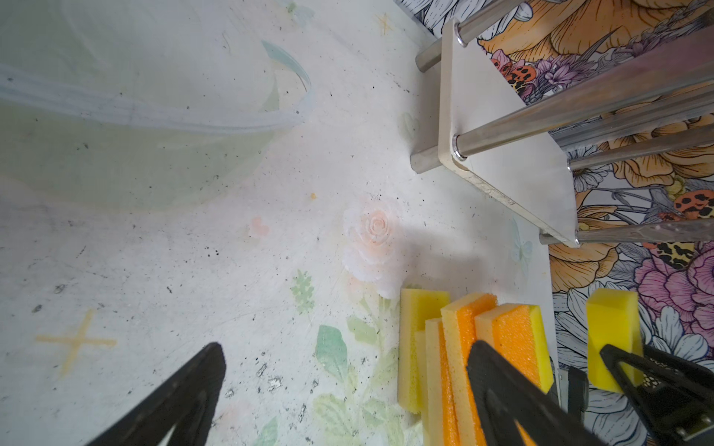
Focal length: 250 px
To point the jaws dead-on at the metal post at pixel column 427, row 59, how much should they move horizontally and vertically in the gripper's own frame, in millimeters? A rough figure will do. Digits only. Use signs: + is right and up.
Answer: (116, 115)
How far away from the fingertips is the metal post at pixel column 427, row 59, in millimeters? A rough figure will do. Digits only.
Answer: 402
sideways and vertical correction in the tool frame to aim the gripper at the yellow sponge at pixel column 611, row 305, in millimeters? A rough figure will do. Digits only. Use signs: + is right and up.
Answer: (252, -93)
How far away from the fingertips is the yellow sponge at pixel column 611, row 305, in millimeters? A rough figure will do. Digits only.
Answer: 293
